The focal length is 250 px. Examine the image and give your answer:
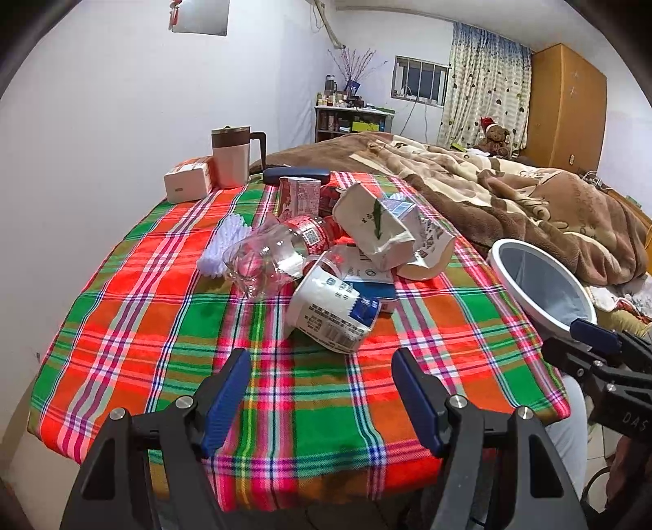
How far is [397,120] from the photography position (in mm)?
2170

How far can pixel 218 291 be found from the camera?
24.8 cm

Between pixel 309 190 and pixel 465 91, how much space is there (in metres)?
2.670

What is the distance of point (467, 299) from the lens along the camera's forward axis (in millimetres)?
257

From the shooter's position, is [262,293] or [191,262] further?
[191,262]

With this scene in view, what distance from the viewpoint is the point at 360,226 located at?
9.84 inches

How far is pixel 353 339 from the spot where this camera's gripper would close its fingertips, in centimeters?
5.3

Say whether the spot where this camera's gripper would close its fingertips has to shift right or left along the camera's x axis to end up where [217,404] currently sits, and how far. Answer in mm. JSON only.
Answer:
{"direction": "left", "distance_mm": 36}

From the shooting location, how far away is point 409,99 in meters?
2.018

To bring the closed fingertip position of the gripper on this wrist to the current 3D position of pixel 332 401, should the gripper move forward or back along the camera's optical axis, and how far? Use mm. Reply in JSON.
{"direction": "forward", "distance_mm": 37}

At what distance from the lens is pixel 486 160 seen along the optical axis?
1040 millimetres

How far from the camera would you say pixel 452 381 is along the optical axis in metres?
0.178

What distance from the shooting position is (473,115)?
1777 mm

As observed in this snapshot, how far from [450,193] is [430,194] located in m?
0.216

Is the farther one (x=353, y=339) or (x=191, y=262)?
(x=191, y=262)

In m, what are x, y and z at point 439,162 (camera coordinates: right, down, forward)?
(0.581, -0.615, 1.045)

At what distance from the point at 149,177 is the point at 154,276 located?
91.2 cm

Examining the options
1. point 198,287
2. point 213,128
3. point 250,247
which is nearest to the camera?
point 250,247

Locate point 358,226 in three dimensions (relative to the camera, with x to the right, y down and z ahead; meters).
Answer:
(0.036, -0.060, 0.251)

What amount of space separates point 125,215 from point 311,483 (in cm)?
112.4

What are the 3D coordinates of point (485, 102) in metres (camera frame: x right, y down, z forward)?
(1.661, -1.873, 1.635)

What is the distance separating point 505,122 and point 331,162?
8.143 feet

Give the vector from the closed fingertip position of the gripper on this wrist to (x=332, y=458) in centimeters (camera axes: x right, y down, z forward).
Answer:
(0.6, 6.4, -1.1)

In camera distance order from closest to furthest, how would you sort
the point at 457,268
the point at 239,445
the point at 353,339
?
the point at 239,445 < the point at 353,339 < the point at 457,268

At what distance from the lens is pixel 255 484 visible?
104mm

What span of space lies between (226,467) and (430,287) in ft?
0.863

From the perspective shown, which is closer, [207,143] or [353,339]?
[353,339]
